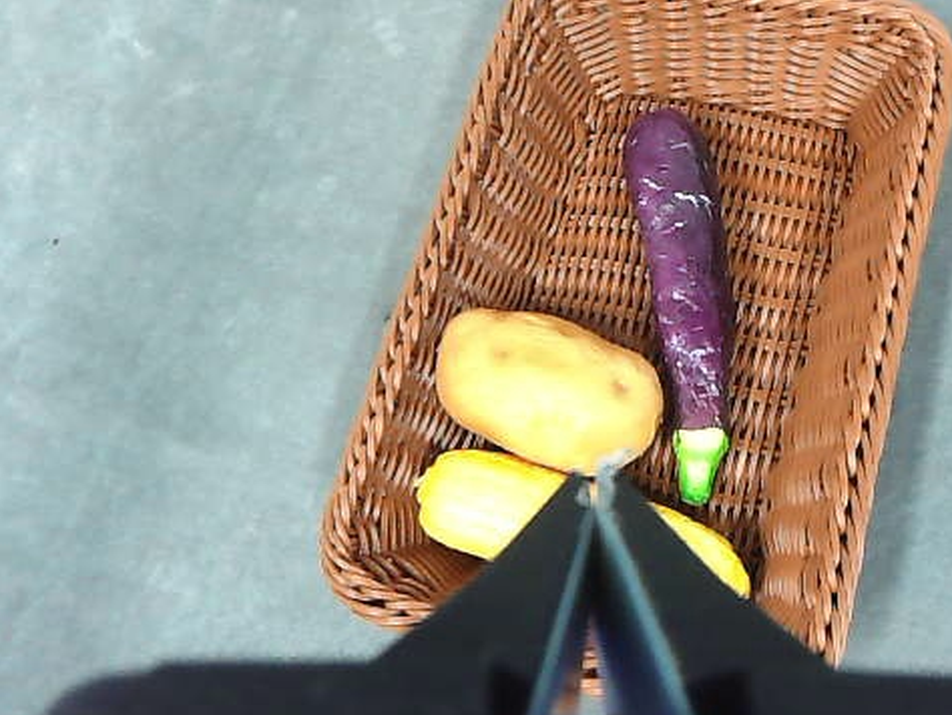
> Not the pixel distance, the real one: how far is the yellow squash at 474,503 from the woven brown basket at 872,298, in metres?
Close to 0.172m.
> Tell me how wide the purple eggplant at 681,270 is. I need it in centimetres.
Close to 3.2cm.
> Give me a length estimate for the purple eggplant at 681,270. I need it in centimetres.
Roughly 15.4cm at its longest.
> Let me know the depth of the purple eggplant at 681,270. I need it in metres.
0.371m or so.
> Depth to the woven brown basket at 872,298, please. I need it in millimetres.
It's 347mm away.
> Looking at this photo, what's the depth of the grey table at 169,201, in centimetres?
Close to 47.7cm.
